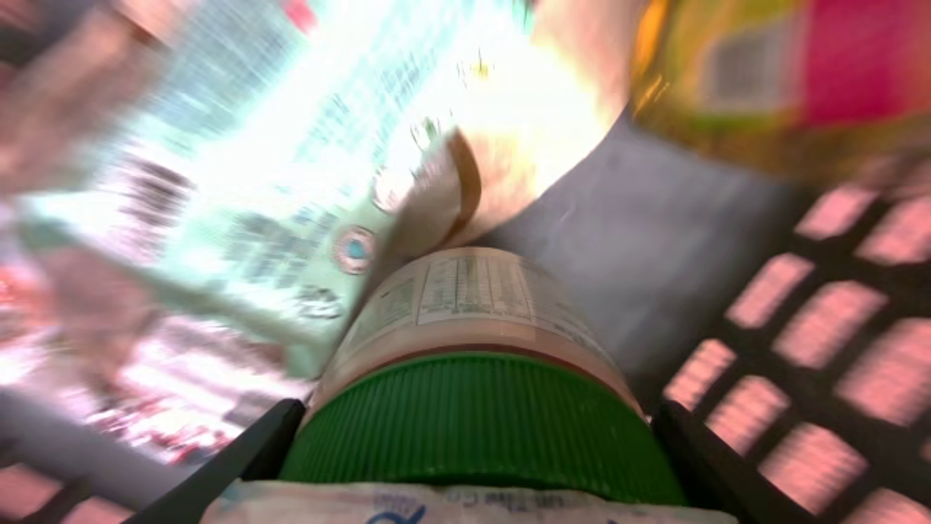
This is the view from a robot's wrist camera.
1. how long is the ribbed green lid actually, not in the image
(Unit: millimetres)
52mm
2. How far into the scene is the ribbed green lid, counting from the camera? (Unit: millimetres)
62mm
